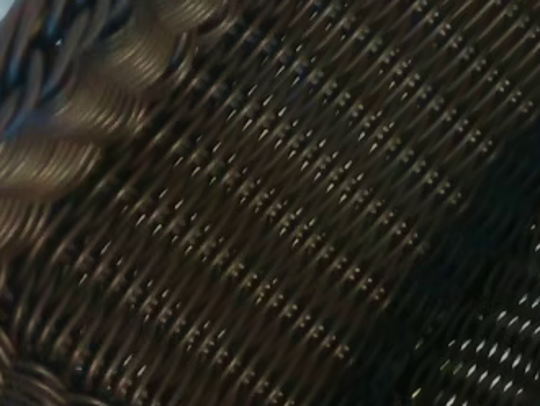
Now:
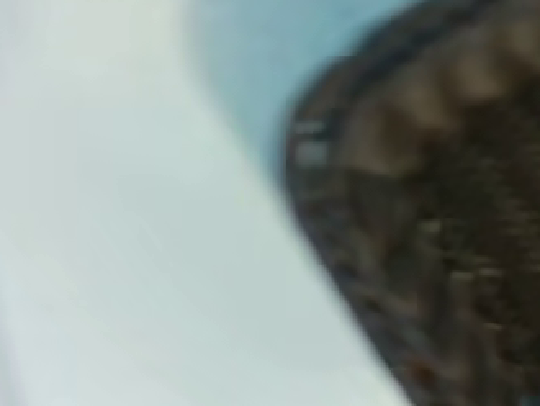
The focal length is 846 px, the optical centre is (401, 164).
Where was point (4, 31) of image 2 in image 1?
out of view
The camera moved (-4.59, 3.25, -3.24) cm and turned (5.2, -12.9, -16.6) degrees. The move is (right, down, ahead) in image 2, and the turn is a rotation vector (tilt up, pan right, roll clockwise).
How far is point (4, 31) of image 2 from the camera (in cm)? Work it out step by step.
Same point in image 1: out of view, so can't triangulate
Depth ≈ 24.7 cm
